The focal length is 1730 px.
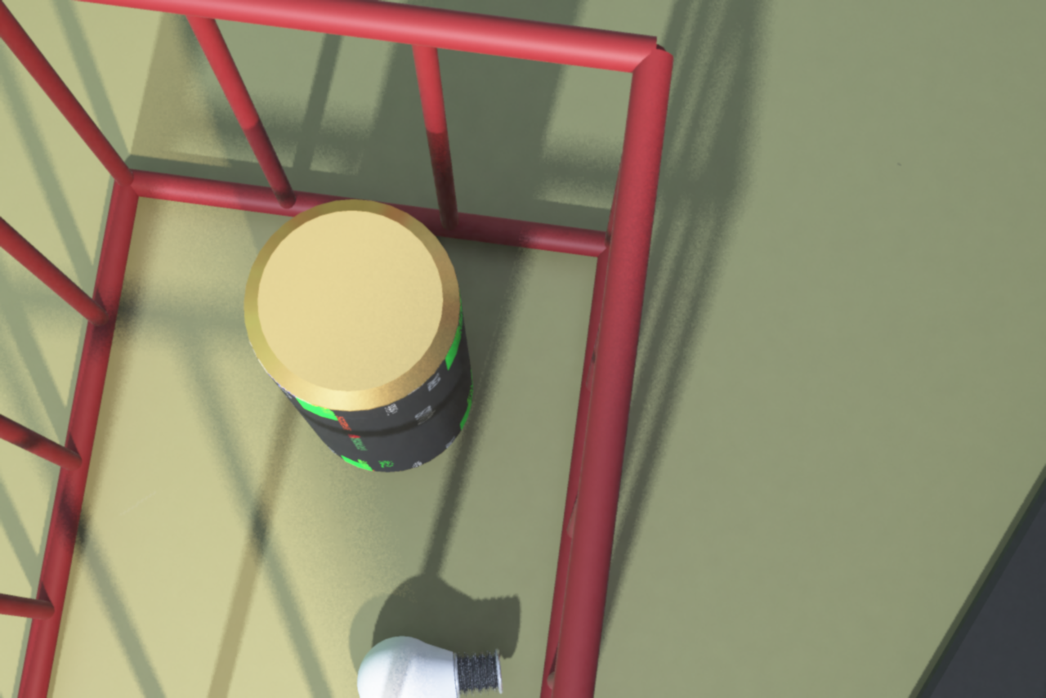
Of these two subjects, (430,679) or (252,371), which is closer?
(430,679)

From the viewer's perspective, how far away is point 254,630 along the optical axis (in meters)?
0.537

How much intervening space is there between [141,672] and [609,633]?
14.5cm

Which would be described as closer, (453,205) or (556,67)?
(453,205)

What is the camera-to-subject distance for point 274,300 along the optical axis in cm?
41.9

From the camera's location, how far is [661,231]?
22.10 inches

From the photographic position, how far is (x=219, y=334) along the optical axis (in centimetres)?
55.4

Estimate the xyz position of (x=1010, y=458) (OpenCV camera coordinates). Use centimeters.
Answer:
(15.5, 3.5, 54.8)

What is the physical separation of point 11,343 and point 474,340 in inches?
5.85

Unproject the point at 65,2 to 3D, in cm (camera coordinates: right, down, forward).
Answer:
(-15.2, -11.6, 57.5)

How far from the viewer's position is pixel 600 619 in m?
0.360

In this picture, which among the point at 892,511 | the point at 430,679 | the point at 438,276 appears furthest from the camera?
the point at 892,511

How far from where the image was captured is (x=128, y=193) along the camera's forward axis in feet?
1.814

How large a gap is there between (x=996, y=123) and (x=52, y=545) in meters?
0.332

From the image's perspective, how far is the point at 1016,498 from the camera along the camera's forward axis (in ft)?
1.789

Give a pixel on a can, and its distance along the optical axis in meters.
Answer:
[364,332], 0.418 meters

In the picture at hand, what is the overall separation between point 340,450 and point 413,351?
10.4 cm

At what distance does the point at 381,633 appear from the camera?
0.537 meters
